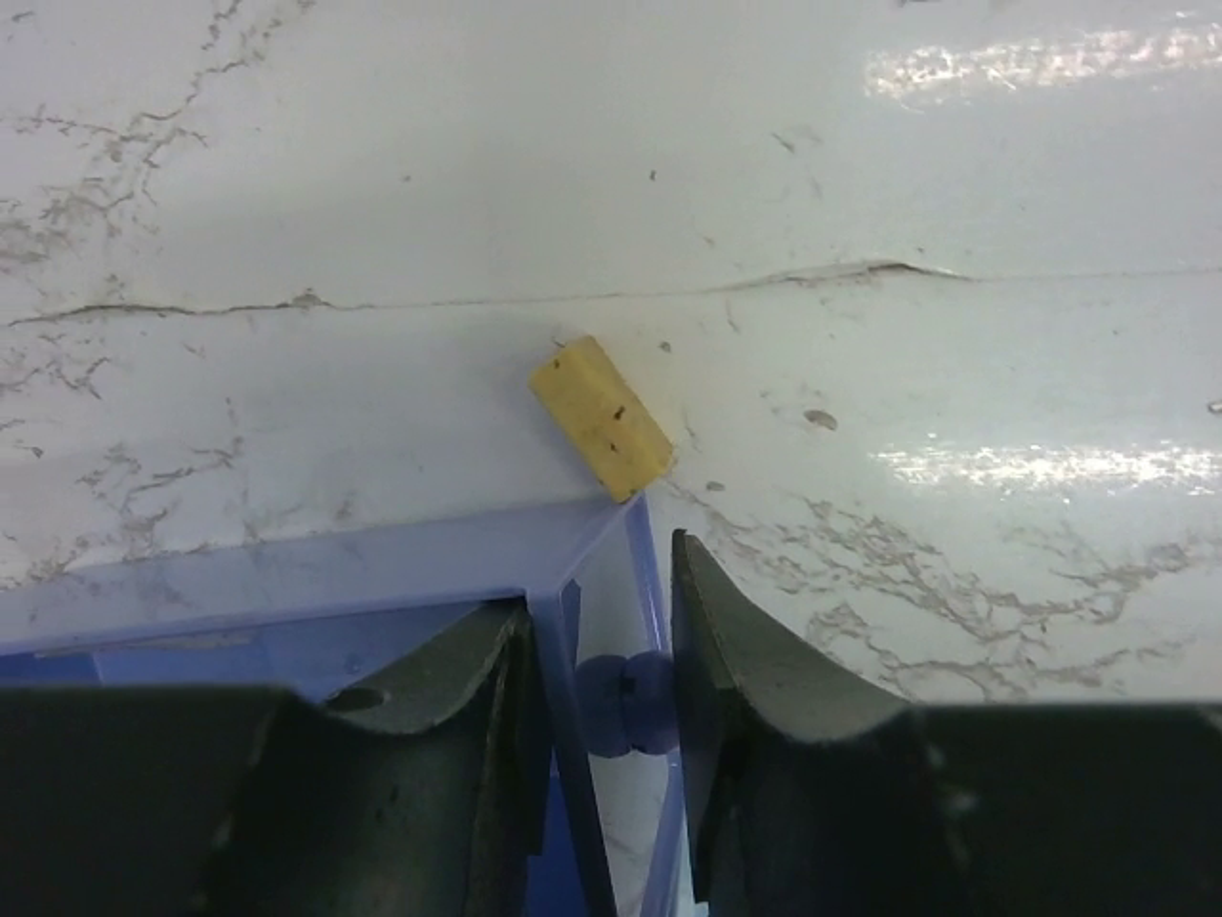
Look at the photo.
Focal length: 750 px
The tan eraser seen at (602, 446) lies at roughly 16 cm from the camera.
